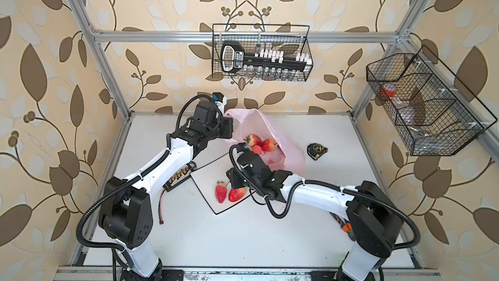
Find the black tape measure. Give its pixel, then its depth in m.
(315, 150), 1.045 m
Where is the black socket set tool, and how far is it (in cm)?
(234, 56), 85.6 cm
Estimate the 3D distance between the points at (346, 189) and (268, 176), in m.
0.231
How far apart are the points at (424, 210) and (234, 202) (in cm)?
66.8
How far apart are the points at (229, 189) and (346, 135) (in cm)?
63.8
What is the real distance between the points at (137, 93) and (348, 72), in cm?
99.3
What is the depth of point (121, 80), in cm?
111.6
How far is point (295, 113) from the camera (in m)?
1.242
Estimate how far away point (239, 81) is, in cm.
111.8
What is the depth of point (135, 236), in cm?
47.0
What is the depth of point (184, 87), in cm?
114.7
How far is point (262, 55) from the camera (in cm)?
84.1
